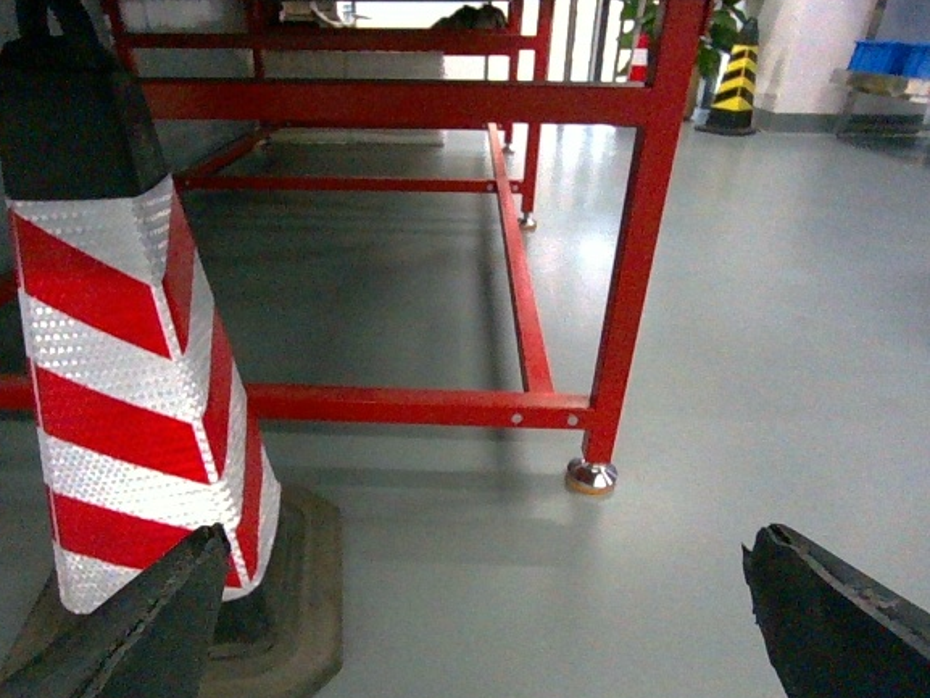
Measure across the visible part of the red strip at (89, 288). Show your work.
True size ≈ 5.3 cm
Opposite edges: (74, 317), (103, 263)
Size in pixels = √((103 − 74)² + (317 − 263)²) = 61 px
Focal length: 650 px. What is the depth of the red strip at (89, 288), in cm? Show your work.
Distance = focal length × true size ÷ size in pixels = 650 × 5.3 ÷ 61 = 56.5 cm
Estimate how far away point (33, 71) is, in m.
0.470
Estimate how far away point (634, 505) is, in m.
0.967
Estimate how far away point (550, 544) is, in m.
0.894
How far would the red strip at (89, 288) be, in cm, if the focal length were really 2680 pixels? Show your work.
Distance = focal length × true size ÷ size in pixels = 2680 × 5.3 ÷ 61 = 232.9 cm
